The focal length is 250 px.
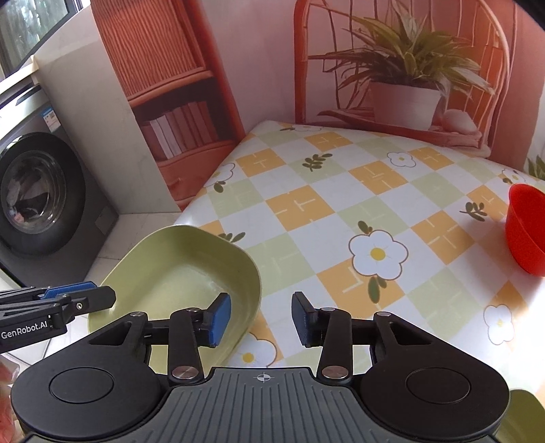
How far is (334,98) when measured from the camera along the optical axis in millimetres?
404

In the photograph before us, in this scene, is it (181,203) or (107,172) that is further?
(107,172)

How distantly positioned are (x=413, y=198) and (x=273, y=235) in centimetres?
16.8

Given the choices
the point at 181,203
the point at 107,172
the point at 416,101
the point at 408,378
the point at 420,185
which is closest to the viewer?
the point at 408,378

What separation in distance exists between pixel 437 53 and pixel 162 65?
49.5 centimetres

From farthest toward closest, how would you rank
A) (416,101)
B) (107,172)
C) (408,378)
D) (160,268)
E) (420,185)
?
(107,172) → (416,101) → (420,185) → (160,268) → (408,378)

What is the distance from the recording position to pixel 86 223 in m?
1.00

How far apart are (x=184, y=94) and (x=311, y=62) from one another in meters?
0.25

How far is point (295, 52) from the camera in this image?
0.34 metres

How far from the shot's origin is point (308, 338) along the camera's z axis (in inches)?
3.74

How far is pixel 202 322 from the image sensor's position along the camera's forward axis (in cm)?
9.0

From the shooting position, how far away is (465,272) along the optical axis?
0.596 ft

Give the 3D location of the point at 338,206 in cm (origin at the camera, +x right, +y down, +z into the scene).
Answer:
(8.3, -3.4, 26.5)

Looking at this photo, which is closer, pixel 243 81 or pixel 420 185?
pixel 420 185

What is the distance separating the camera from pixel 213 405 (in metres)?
0.04

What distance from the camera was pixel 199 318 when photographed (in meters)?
0.09

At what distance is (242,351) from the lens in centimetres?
18.4

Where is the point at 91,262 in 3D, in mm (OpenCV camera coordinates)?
(-819, 118, 1031)

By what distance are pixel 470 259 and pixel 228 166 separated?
33.0 cm

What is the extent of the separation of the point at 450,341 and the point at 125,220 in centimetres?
137.6

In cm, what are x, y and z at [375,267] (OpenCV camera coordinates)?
(10.1, 2.6, 20.9)

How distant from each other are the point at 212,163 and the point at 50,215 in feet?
2.74

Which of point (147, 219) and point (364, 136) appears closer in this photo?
point (364, 136)
